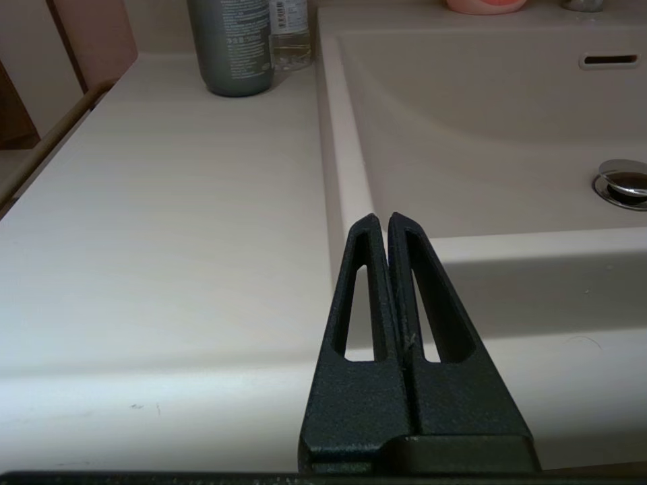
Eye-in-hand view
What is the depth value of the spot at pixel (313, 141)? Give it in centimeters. about 38 cm
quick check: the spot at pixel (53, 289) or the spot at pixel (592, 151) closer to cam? the spot at pixel (53, 289)
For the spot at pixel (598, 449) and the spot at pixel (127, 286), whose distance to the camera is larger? the spot at pixel (127, 286)
